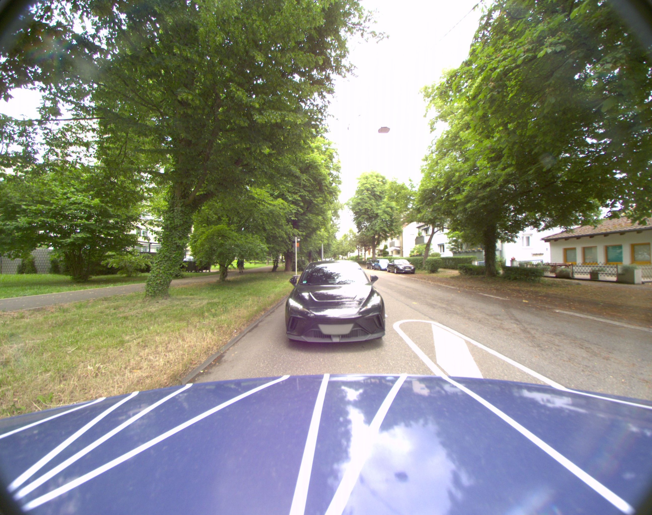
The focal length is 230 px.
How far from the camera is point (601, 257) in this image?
562 inches

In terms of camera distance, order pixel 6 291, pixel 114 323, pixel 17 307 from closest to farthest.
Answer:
pixel 114 323, pixel 17 307, pixel 6 291

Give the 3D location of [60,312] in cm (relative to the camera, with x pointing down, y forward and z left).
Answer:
(145, 631, 734)

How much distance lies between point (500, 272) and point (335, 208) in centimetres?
3816

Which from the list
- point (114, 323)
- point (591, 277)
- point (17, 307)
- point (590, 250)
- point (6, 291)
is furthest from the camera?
point (590, 250)

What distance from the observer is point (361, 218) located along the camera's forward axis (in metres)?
36.8

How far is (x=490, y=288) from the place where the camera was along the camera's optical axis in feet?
38.8

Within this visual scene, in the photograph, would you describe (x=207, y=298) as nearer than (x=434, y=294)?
Yes

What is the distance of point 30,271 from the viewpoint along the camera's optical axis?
16247mm

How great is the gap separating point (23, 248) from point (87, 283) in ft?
9.67

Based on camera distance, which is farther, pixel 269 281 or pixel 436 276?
pixel 436 276

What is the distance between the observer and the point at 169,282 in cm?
659

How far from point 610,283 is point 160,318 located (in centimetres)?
1945

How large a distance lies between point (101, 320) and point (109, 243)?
9819 millimetres

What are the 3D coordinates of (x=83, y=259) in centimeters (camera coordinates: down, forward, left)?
(-3, 1310, 1394)

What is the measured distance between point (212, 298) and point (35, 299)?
6301 mm

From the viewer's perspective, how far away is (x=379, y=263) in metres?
28.0

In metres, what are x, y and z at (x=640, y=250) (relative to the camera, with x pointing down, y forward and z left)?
(-0.52, 12.68, -17.32)

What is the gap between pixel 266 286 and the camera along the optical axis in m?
12.6

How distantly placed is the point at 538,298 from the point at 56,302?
17.2m

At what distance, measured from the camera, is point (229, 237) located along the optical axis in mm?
10308

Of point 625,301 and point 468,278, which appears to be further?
point 468,278

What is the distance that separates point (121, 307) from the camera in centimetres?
679
